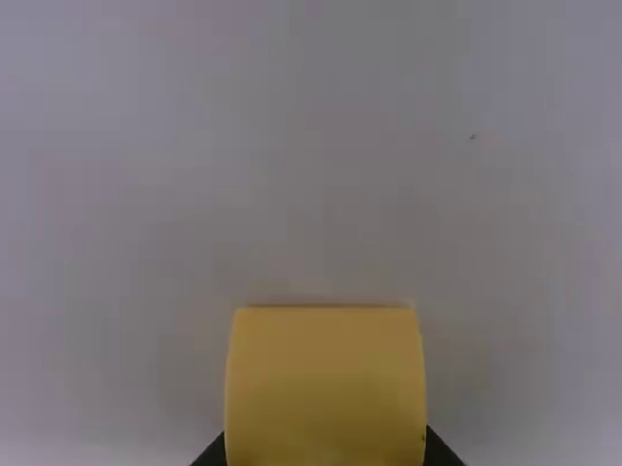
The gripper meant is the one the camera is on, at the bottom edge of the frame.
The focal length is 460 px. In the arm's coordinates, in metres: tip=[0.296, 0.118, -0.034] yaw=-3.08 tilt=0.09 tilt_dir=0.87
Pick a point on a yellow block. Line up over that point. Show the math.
Yellow block: at (324, 390)
Going straight down, the gripper lands at: (328, 450)
Offset right in the image ≈ 0.001 m
Offset up in the image ≈ 0.026 m
Image right, in the arm's axes = (cos(yaw), sin(yaw)) = (cos(-3.08), sin(-3.08)) = (-0.998, -0.062)
Image up, in the arm's axes = (-sin(yaw), cos(yaw)) = (0.062, -0.998)
Move = offset right × image right + offset up × image up = 0.001 × (-0.998, -0.062) + 0.026 × (0.062, -0.998) = (0.001, -0.026) m
Goal = tip + move = (0.296, 0.118) + (0.001, -0.026) = (0.297, 0.092) m
Length of the move = √(0.001² + (-0.026)²) = 0.026 m
Lined up before the move (within 0.02 m)? 0.026 ≥ 0.02, so no
